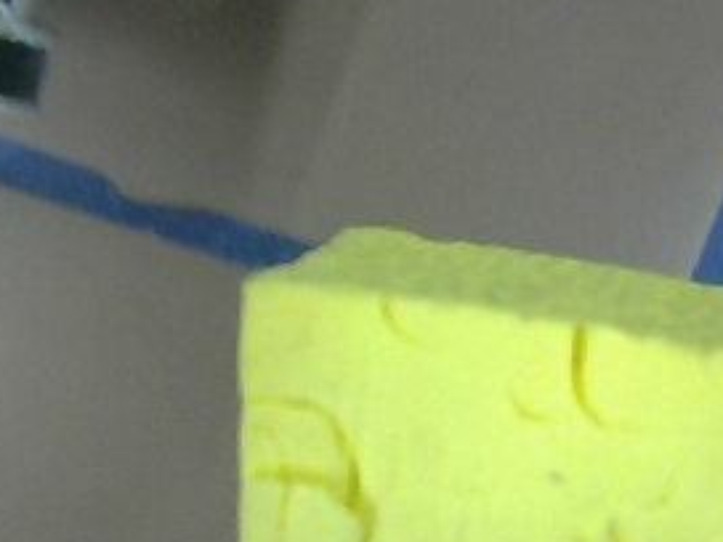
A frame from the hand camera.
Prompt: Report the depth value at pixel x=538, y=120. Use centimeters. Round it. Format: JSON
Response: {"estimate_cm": 27}

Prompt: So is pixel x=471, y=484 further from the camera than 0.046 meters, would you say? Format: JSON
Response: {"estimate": true}

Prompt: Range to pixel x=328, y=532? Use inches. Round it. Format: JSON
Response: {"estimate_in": 4}

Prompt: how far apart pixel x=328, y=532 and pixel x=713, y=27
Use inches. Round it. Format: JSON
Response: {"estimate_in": 7}

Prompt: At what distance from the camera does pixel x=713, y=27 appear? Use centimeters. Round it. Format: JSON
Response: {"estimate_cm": 26}

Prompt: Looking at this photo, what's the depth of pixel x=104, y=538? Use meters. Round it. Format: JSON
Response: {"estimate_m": 0.29}

